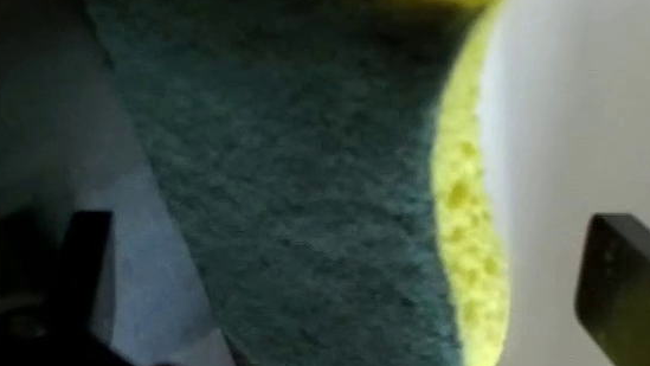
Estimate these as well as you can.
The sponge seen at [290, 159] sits 0.150 m from the camera.
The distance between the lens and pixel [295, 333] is 0.192 m.
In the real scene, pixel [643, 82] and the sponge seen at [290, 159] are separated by 0.291 m, point to point.
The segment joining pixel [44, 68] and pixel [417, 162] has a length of 0.068 m.
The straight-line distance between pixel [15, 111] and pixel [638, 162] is 0.344 m.
